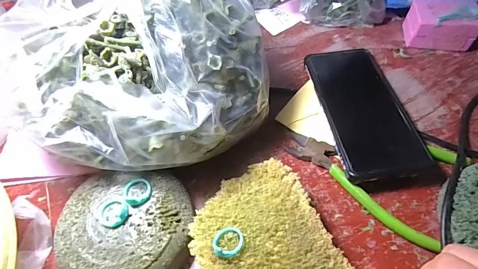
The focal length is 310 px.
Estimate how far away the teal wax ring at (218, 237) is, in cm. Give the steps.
Opposite edges: (212, 243), (244, 243)
Physical size across the line of sight ≈ 2.2 cm
Size in pixels = 244 − 212 = 32 px
Depth = focal length × physical size ÷ size in pixels = 310 × 2.2 ÷ 32 = 21.3 cm
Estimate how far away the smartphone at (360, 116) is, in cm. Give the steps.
Opposite edges: (345, 50), (393, 177)
Physical size across the line of sight ≈ 13.6 cm
Size in pixels = √((393 − 345)² + (177 − 50)²) = 136 px
Depth = focal length × physical size ÷ size in pixels = 310 × 13.6 ÷ 136 = 31.0 cm
